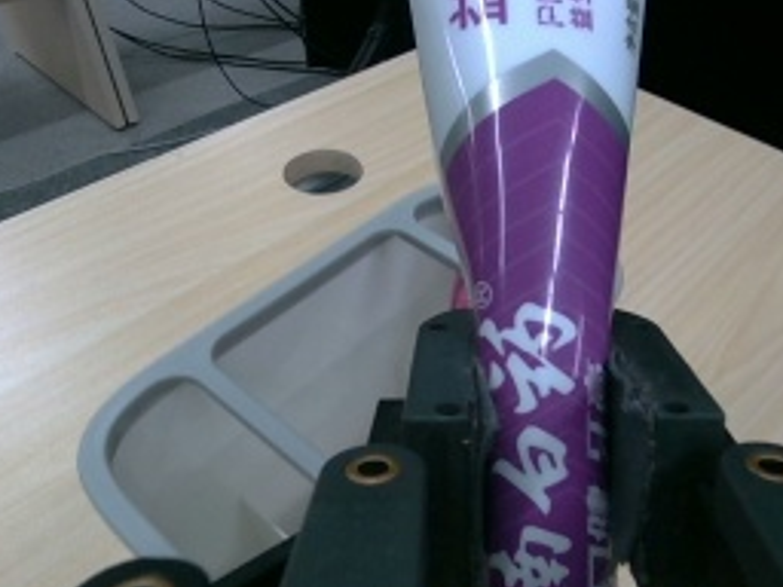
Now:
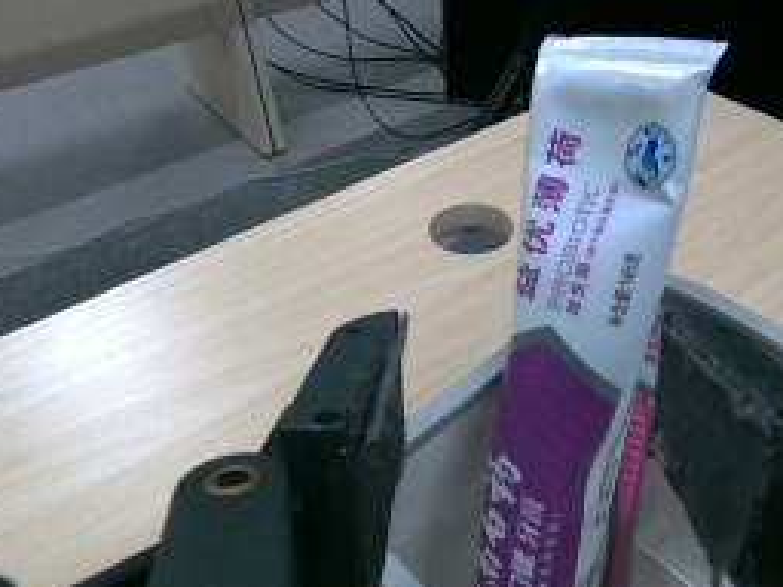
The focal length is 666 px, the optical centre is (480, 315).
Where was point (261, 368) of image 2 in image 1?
[121, 304]
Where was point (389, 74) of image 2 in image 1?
[248, 44]
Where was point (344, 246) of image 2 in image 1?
[198, 192]
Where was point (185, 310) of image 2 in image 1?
[37, 256]
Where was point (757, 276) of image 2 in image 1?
hidden
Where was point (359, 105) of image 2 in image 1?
[217, 75]
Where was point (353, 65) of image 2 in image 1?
[207, 33]
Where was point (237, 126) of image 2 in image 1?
[81, 98]
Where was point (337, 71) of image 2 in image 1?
[191, 39]
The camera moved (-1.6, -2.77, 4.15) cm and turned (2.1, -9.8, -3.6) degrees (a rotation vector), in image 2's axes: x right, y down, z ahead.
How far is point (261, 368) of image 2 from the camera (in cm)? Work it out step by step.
Match in image 1: (121, 304)
Lens distortion: small
With the camera's turn undone = (121, 304) rotated by (-2.1, 9.8, 3.6) degrees = (257, 311)
Parallax in y = 311 − 368 = -57 px
Pixels from centre = 311 − 315 = -4 px
Depth = (focal length × move down − pixels from centre × move ahead) ÷ parallax = (666 × (-2.77) − (-4) × 4.15) ÷ (-57) = (-1844.82 − (-16.6)) ÷ (-57) = -1828.22 ÷ (-57) = 32.1 cm
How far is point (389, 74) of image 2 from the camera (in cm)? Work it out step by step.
Match in image 1: (248, 44)
Lens distortion: small
With the camera's turn undone = (248, 44) rotated by (-2.1, 9.8, 3.6) degrees = (387, 73)
Parallax in x = 387 − 389 = -2 px, too small to triangulate
Depth by eye ≈ 191.0 cm
